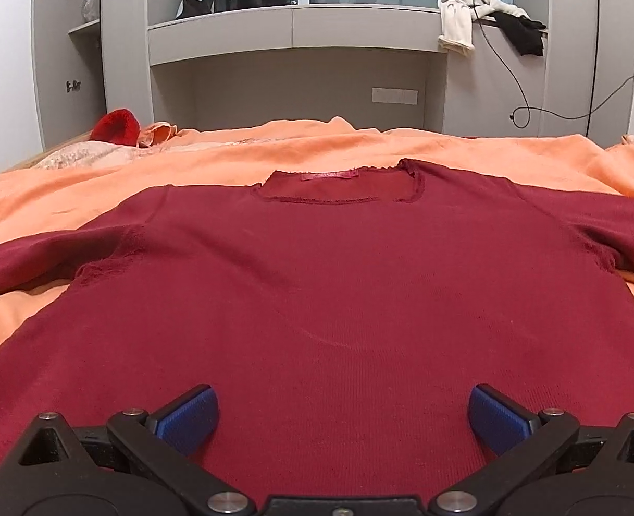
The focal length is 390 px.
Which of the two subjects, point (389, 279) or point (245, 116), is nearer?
point (389, 279)

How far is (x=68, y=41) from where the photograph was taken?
5.163ft

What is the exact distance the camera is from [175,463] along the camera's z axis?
0.072 m

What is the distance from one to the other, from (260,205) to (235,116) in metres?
2.131

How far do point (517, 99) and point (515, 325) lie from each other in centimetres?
174.2

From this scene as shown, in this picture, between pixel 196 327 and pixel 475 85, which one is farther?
pixel 475 85

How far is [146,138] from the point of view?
1.178 metres

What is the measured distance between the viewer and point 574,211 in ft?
1.036

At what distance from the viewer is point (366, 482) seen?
125mm

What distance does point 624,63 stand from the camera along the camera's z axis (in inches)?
52.45

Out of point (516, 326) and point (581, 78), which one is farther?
point (581, 78)

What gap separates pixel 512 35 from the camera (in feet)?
4.540

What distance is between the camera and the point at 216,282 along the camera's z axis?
0.798 feet

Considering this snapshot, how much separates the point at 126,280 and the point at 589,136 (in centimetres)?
207.2

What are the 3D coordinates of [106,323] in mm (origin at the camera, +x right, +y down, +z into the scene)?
(-123, 34, 200)

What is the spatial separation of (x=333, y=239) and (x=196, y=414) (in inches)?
7.17

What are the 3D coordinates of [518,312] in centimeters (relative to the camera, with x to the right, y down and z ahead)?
(11.7, 3.0, 20.4)
